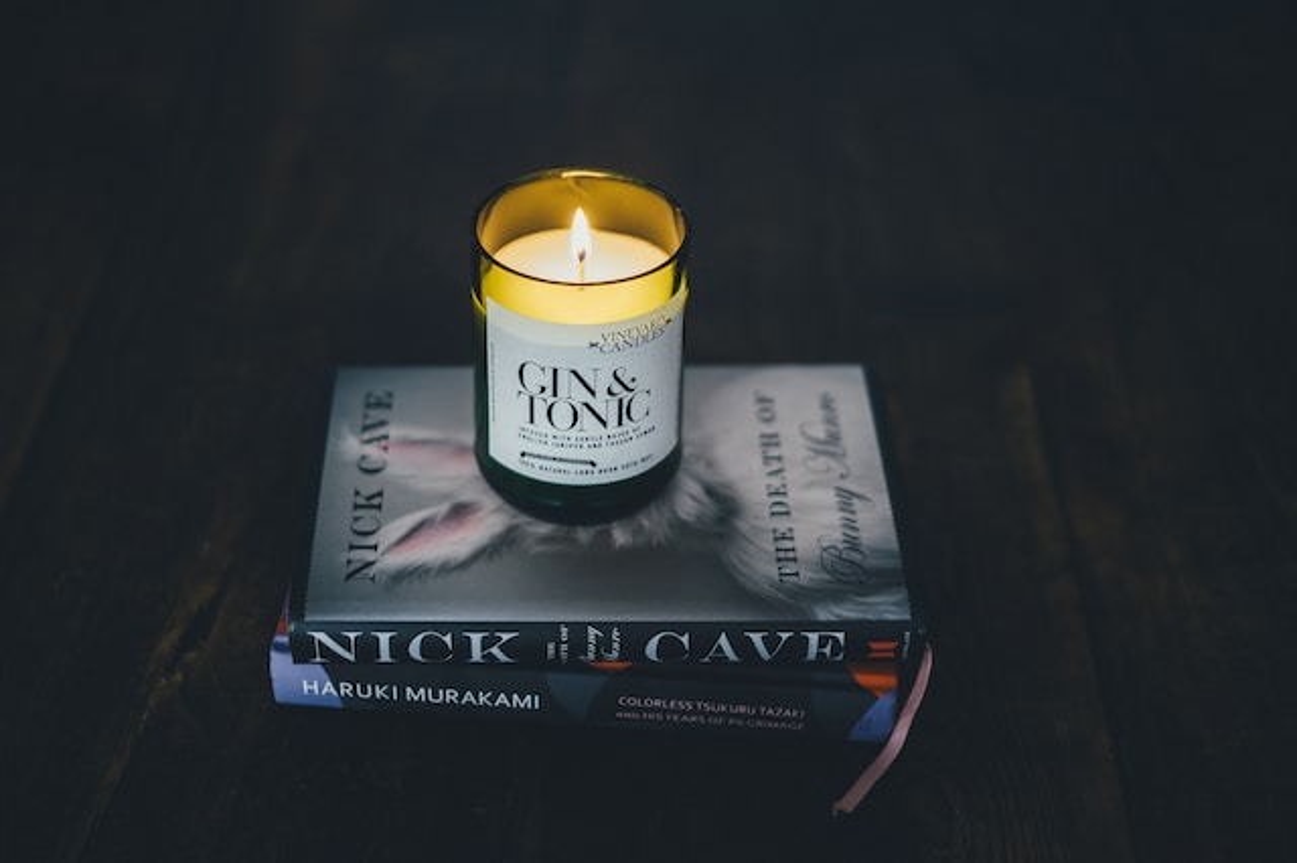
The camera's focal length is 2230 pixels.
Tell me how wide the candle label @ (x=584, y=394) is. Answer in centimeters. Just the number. 6.5
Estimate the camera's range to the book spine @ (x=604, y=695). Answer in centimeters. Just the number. 74.5
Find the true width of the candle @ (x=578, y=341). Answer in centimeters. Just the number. 6.7
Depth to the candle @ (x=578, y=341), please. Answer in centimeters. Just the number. 72.8
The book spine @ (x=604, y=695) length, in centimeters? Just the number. 20.5
